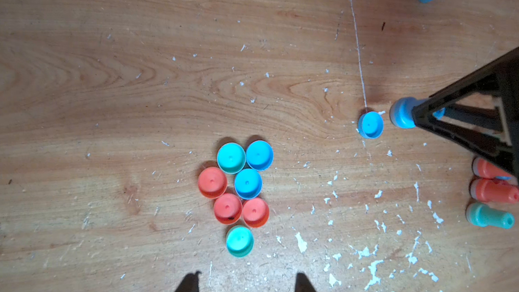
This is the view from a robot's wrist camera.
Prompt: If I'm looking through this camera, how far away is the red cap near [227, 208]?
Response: 21.5 cm

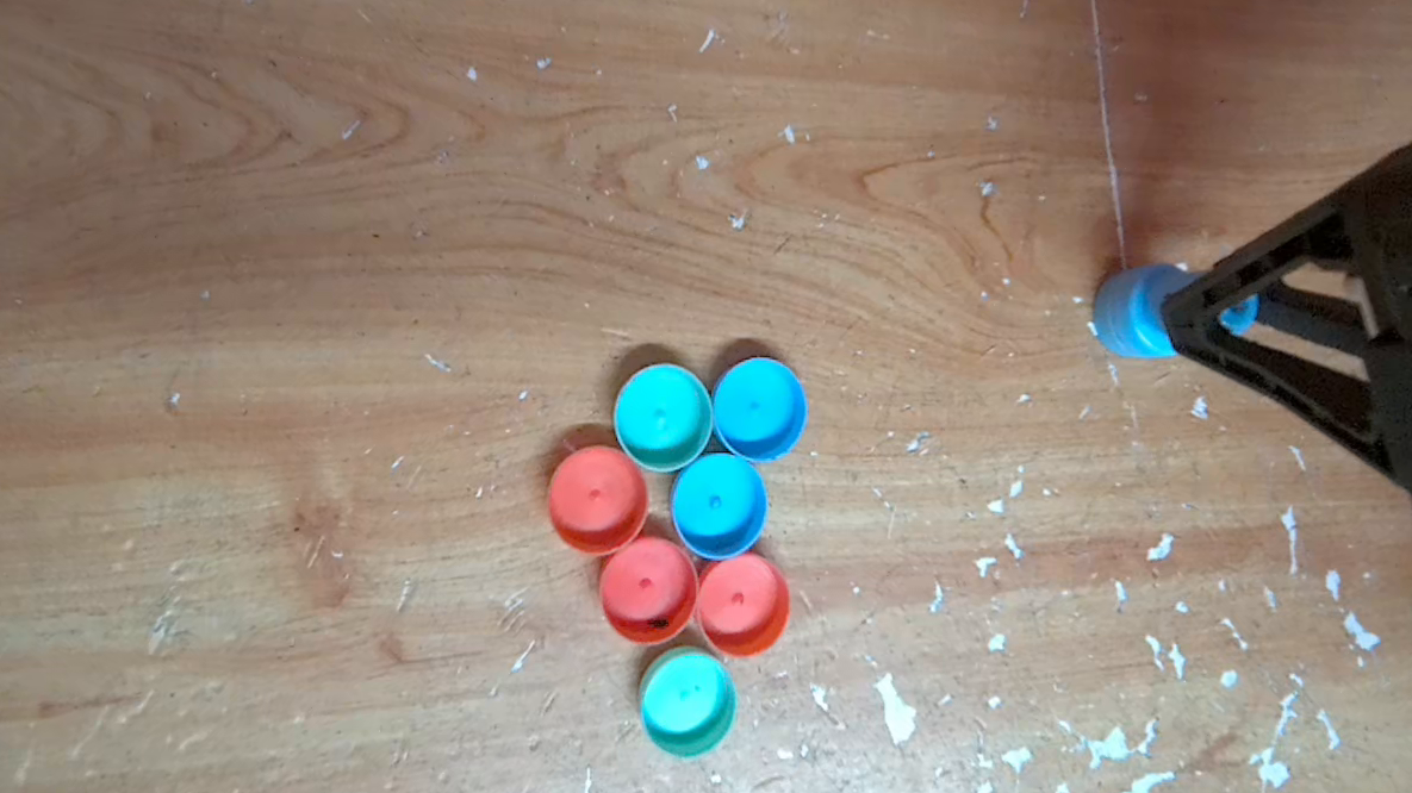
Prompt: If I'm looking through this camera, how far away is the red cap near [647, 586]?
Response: 21.6 cm

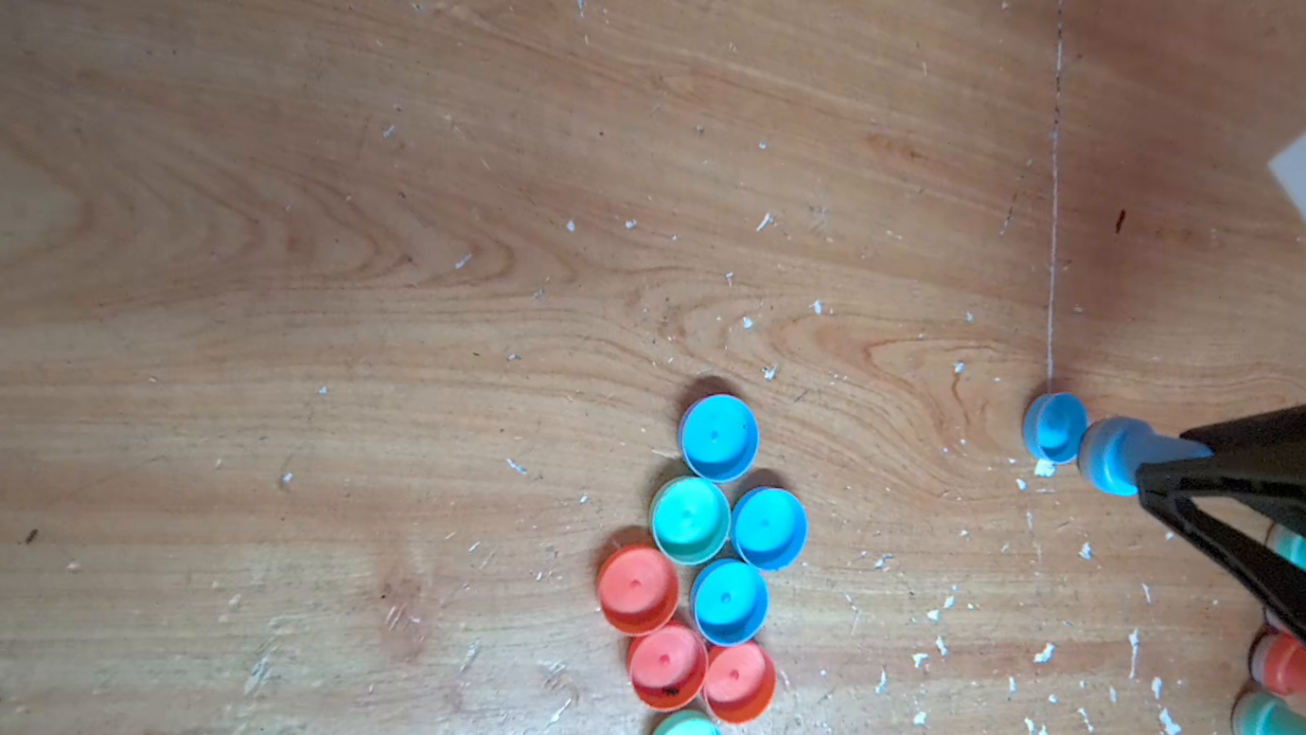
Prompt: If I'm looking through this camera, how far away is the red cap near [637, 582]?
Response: 20.7 cm

